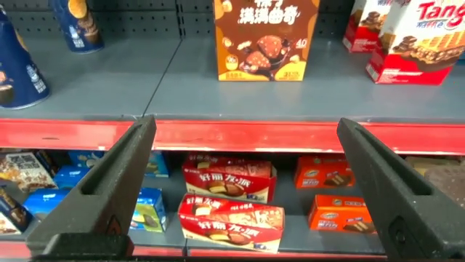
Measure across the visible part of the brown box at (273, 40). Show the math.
Real size ~ 13.6 cm
Opposite edges: (216, 40), (310, 40)
Size in the image = 310 - 216 = 94 px
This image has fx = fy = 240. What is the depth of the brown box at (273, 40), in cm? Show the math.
Depth = focal length * real size / size in the image = 240 * 13.6 / 94 = 34.7 cm
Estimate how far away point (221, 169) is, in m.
0.647
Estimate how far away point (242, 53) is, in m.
0.356
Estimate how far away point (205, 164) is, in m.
0.664
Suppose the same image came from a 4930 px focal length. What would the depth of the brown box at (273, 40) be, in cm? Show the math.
Depth = focal length * real size / size in the image = 4930 * 13.6 / 94 = 713.3 cm
